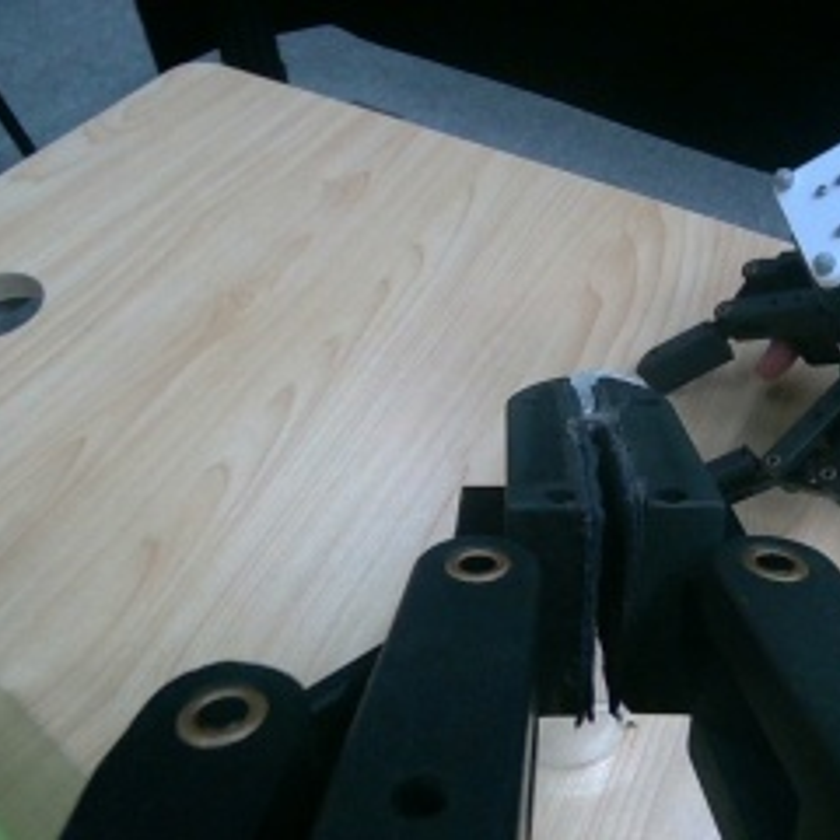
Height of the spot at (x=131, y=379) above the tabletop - 0.000 m
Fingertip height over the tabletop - 0.181 m
